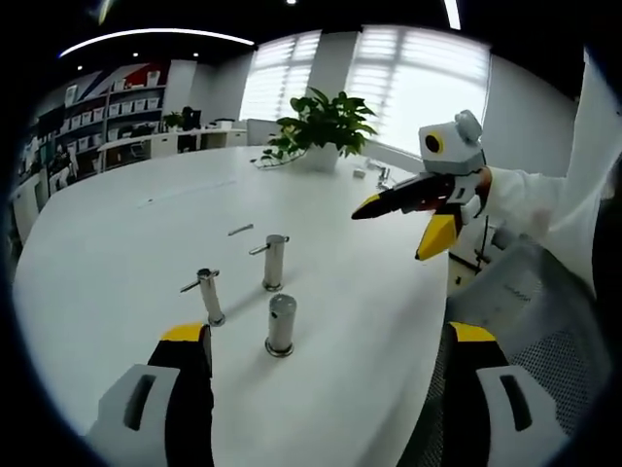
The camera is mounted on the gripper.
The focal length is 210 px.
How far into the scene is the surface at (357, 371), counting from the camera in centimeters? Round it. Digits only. 16
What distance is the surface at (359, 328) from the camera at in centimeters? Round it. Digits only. 21
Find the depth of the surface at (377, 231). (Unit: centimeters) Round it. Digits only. 43
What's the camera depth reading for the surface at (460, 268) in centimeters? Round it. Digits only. 187
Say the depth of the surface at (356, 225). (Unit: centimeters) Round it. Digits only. 43
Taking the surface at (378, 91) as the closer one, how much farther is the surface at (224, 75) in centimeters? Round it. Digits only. 132
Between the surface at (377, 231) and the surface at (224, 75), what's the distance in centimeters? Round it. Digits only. 535
